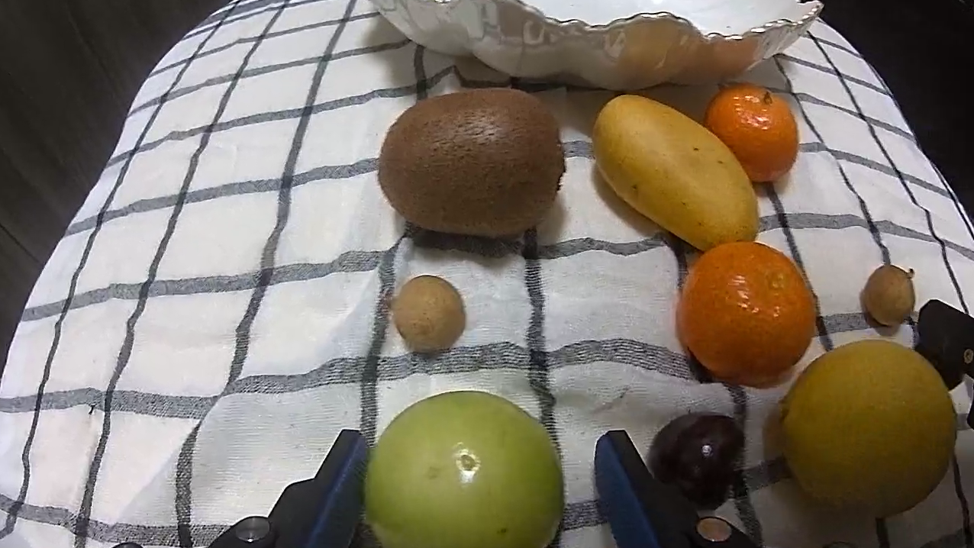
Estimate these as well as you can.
From the camera's view, which side of the green apple at [463, 490] should I push, left or right, to slide it away from the lemon at [868, 429]?
1) right
2) left
1)
If the kiwi at [473, 162] is ranked as less distant from the camera than the green apple at [463, 490], is that ranking wrong or correct?
1) correct
2) wrong
2)
Would a gripper nudging the mango at [675, 173] straight to the image's closest side edge push it left or right?
1) left
2) right
2)
If I'm looking into the lens and want the lemon at [868, 429] moved next to the kiwi at [473, 162], do I move it to my left or right?
1) left
2) right
2)
Towing the green apple at [463, 490] and the longan at [429, 313] away from the lens together, is the longan at [429, 313] the trailing one?
1) no
2) yes
1)
Seen from the reverse side of a transparent slide of this photo, which side of the kiwi at [473, 162] is the mango at [675, 173] on: left or right?
1) right
2) left
2)
